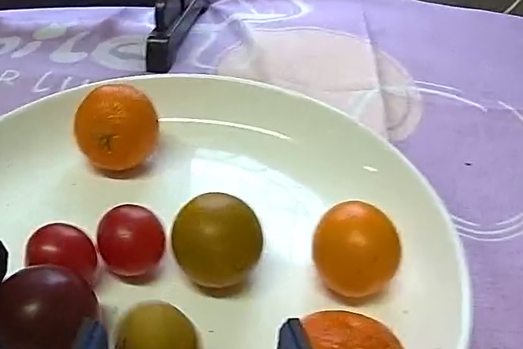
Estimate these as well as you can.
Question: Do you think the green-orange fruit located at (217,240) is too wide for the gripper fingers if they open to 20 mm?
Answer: Yep.

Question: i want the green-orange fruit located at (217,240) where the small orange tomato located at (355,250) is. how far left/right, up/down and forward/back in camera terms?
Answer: Right by 54 mm; down by 4 mm; back by 5 mm.

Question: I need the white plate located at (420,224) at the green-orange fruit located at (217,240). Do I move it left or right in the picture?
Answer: Left.

